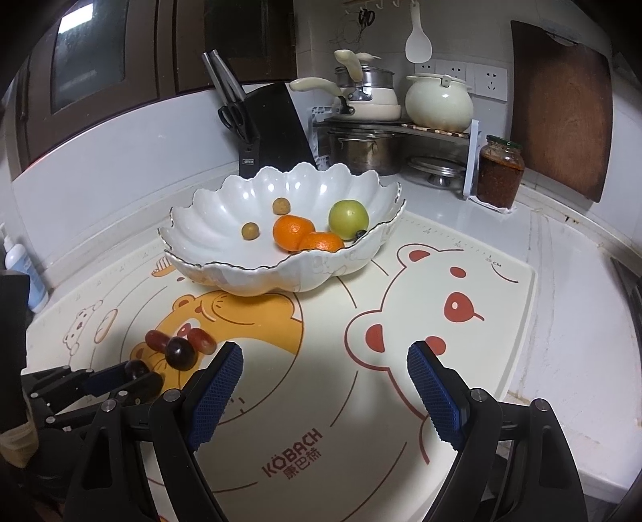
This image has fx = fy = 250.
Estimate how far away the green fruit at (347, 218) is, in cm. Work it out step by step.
Actual size: about 4.1 cm
Edge pixels: (336, 202), (356, 231)
Size in the image = sqrt((356 - 336)^2 + (231 - 202)^2) = 35 px
Depth = focal length * actual size / size in the image = 250 * 4.1 / 35 = 29.3 cm
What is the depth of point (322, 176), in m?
0.37
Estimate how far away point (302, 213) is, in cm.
36.5
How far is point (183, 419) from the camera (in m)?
0.06
